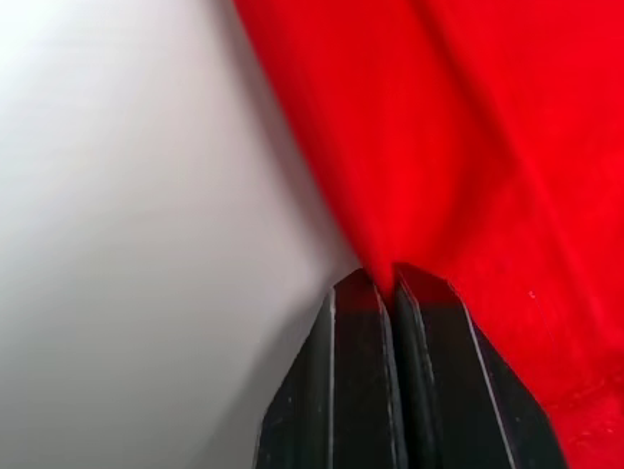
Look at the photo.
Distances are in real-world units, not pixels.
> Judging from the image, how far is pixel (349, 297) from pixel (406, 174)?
about 3.1 centimetres
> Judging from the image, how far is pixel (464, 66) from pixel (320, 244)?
about 4.4 centimetres
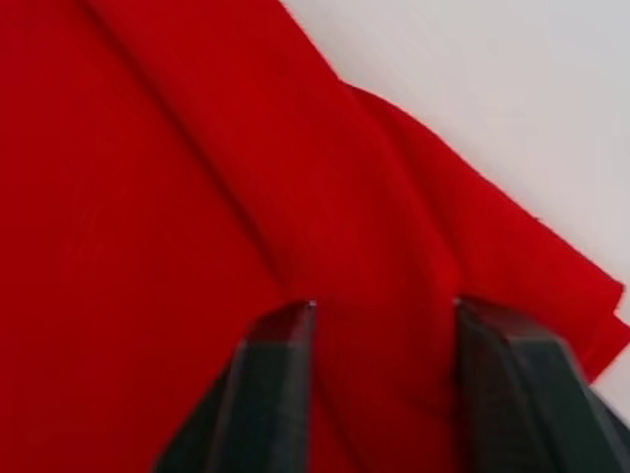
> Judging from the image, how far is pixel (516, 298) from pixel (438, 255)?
about 1.4 centimetres
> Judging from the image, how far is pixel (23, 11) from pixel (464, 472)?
about 14.3 centimetres
